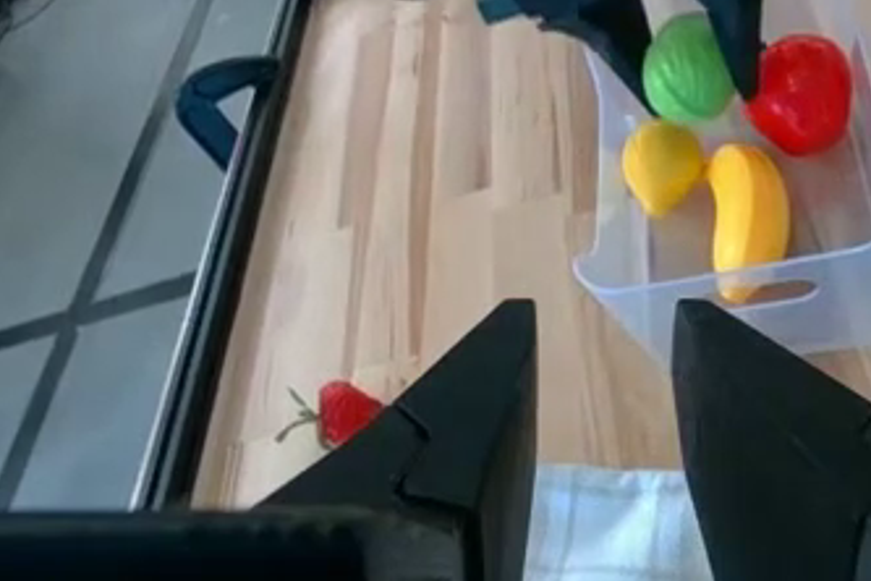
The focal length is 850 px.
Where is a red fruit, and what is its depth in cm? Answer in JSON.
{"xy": [804, 90], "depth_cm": 42.5}
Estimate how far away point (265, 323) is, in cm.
55.7
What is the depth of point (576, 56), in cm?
61.2
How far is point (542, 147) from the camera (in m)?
0.563
